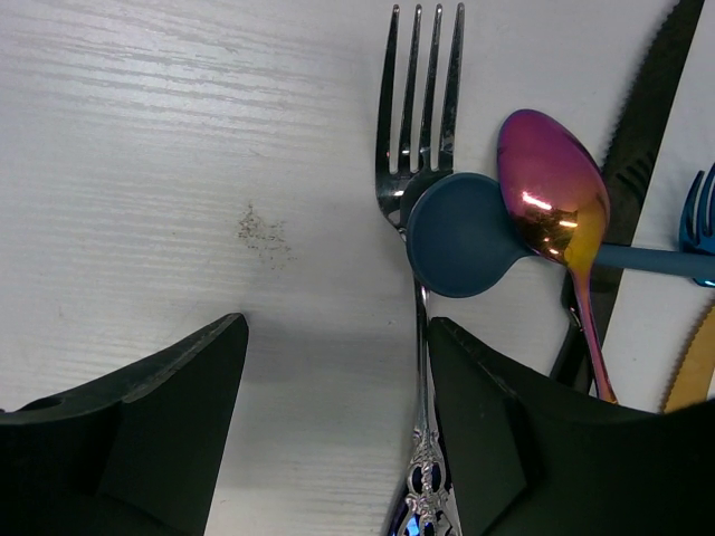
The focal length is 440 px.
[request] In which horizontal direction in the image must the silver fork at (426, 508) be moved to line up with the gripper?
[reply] Left
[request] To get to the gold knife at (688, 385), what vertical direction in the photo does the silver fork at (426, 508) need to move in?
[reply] Up
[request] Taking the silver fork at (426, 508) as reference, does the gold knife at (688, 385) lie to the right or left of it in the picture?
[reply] Right
